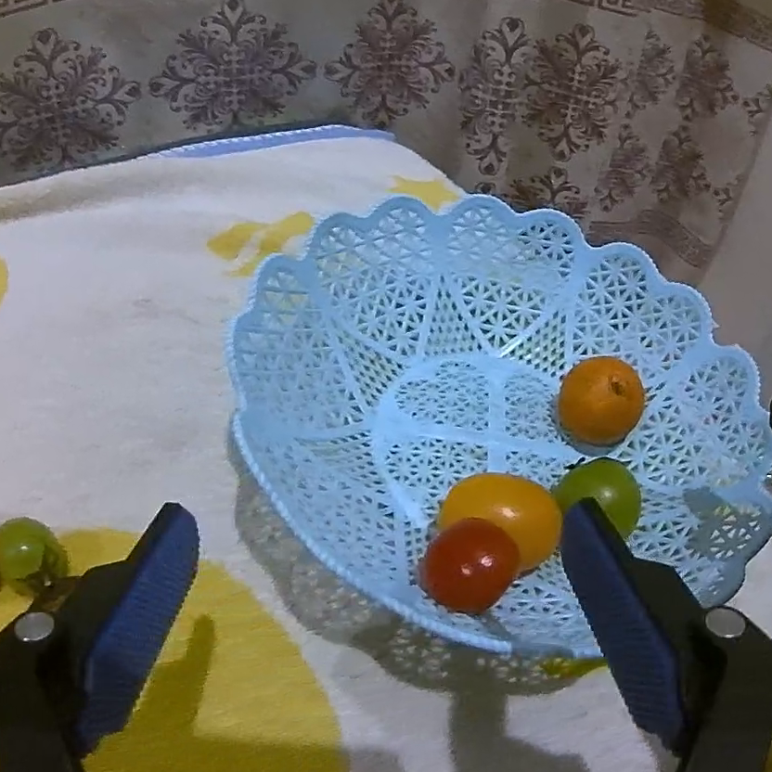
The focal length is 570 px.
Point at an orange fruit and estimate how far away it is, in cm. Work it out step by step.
Pixel: (604, 399)
Edges: (589, 444), (613, 357)
Span in the image = sqrt((613 - 589)^2 + (444 - 357)^2) = 90 px
Actual span: about 3.8 cm
Depth = focal length * actual span / span in the image = 570 * 3.8 / 90 = 24.1 cm
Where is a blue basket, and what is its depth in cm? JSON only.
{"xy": [397, 361], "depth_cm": 26.1}
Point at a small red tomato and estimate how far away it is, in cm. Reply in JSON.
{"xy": [469, 562], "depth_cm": 15.5}
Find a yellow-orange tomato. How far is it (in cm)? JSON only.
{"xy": [506, 499], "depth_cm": 18.0}
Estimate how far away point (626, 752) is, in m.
0.145
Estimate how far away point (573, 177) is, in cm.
56.4
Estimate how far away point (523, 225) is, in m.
0.276
